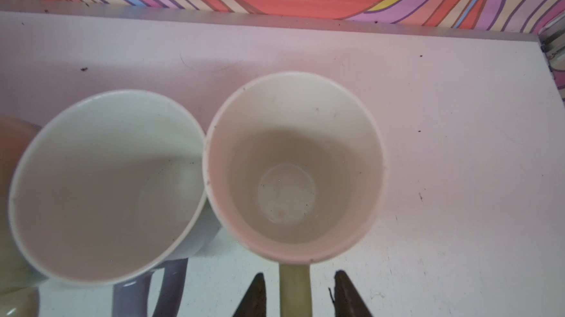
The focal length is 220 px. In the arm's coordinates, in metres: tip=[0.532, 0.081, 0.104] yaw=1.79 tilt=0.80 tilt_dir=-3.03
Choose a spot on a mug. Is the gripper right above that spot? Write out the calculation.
Mug: pixel (297, 204)
Going straight down, the gripper lands at: (300, 283)
Offset right in the image: about 0.007 m
Offset up in the image: about 0.046 m
Image right, in the arm's axes = (cos(yaw), sin(yaw)) = (cos(1.79), sin(1.79)) = (-0.217, 0.976)
Image up, in the arm's axes = (-sin(yaw), cos(yaw)) = (-0.976, -0.217)
Move = offset right * image right + offset up * image up = 0.007 * (-0.217, 0.976) + 0.046 * (-0.976, -0.217) = (-0.046, -0.003) m
Target = tip + move = (0.532, 0.081) + (-0.046, -0.003) = (0.486, 0.078) m
Distance to move = sqrt((-0.046)^2 + (-0.003)^2) = 0.046 m
Lined up (within 0.02 m)? 0.046 >= 0.02, so no
